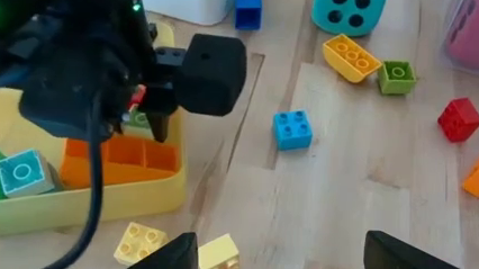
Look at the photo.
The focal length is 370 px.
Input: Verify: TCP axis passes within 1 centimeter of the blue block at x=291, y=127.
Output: No.
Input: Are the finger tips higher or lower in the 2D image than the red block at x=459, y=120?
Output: In the 2D image, the finger tips appear lower than the red block at x=459, y=120.
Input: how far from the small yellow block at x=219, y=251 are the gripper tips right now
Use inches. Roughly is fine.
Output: About 7 inches straight-line.
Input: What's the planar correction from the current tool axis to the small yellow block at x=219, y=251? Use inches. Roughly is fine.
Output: Move the gripper 1 inch left and 4 inches down.
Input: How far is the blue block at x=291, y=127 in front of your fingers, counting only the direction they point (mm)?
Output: Roughly 257 millimeters.
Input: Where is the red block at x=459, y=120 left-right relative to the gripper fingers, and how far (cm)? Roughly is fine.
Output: 20 centimeters right or so.
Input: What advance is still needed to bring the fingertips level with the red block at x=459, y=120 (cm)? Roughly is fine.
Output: The red block at x=459, y=120: 27 centimeters.
